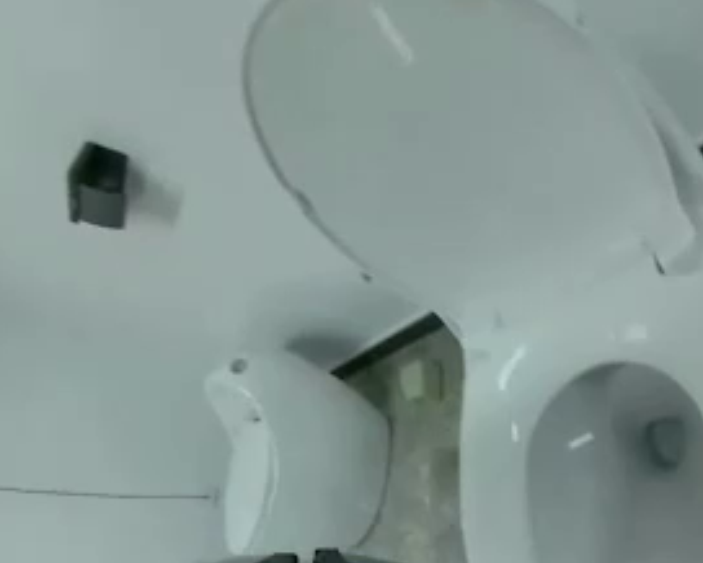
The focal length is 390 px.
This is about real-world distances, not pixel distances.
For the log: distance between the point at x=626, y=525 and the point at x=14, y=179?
~1404 mm
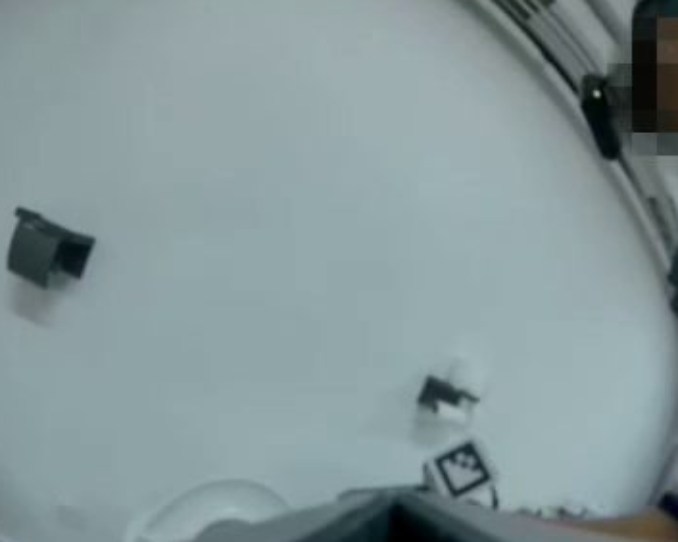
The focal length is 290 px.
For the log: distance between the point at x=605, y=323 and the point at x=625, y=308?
~275 mm
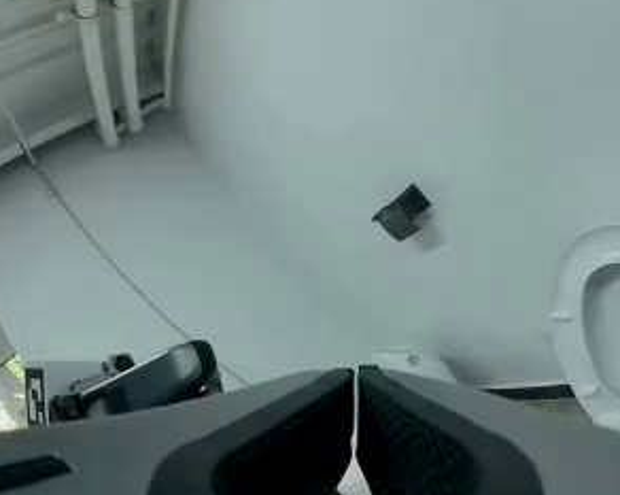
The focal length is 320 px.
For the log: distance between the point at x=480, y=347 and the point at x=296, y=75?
~1306 mm
